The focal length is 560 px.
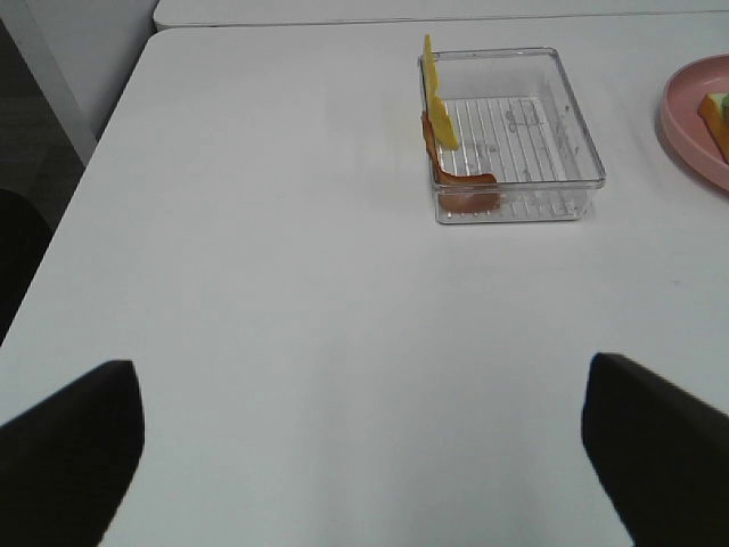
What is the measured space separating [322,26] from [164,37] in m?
0.189

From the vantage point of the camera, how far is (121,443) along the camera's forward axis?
0.362ft

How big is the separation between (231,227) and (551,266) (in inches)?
10.34

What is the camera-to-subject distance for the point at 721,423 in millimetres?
90

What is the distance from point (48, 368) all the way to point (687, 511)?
411 millimetres

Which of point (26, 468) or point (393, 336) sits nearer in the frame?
point (26, 468)

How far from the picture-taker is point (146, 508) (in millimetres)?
333

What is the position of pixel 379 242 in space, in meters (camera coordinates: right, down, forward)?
(0.014, -0.005, 0.460)

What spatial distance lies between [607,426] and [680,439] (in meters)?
0.023

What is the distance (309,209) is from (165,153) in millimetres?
163

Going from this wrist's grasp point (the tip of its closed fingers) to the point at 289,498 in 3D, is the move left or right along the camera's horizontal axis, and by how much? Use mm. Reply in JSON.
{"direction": "left", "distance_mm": 43}

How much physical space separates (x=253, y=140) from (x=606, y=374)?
0.482 meters

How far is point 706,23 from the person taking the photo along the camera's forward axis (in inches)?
25.73

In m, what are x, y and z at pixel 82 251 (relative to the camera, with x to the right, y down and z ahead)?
(-0.229, 0.002, 0.464)

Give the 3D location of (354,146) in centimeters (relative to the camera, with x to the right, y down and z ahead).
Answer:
(-0.7, -9.8, 53.9)

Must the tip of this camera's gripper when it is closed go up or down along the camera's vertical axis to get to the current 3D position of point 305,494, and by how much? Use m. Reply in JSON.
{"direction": "down", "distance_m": 0.113}

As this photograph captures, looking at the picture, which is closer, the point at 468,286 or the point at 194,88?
the point at 468,286

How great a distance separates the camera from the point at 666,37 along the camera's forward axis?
0.638 metres

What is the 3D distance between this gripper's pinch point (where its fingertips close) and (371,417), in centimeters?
25.5

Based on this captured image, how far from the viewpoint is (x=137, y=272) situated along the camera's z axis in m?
0.448

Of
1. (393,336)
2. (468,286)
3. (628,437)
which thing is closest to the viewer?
(628,437)

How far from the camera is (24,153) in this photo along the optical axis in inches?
66.89

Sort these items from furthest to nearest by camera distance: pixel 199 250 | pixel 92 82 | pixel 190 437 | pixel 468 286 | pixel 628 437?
pixel 92 82
pixel 199 250
pixel 468 286
pixel 190 437
pixel 628 437

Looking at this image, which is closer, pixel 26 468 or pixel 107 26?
pixel 26 468

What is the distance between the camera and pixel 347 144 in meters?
0.541

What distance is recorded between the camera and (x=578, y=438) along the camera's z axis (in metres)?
0.351

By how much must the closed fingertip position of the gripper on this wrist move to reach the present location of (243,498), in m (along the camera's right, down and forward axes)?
(-0.070, 0.116, 0.214)
